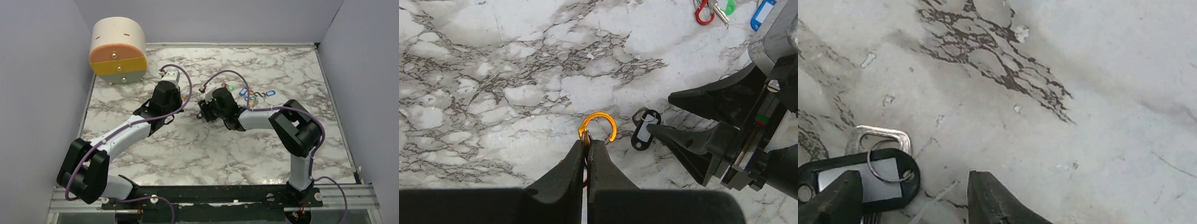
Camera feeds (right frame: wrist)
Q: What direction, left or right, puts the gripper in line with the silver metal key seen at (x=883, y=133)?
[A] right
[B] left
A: [B] left
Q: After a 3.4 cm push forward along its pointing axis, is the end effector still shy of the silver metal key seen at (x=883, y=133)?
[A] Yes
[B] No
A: [B] No
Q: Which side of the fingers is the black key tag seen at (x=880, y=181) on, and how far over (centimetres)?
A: Left 1.3 cm
